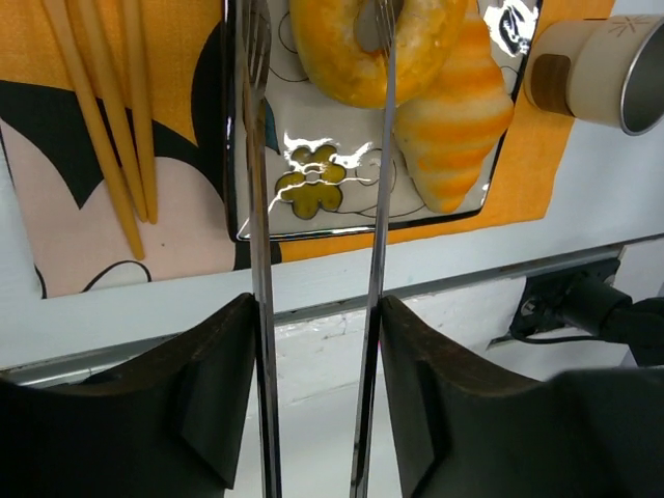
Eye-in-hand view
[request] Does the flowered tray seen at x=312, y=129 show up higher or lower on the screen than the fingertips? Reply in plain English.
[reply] In the image, the flowered tray seen at x=312, y=129 appears higher than the fingertips.
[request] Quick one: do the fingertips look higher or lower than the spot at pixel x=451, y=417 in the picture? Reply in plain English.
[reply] The fingertips are higher in the picture.
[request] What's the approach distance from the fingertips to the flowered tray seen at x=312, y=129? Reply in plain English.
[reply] 5.0 inches or so.
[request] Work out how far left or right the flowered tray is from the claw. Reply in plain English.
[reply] 0.3 inches to the left or so.
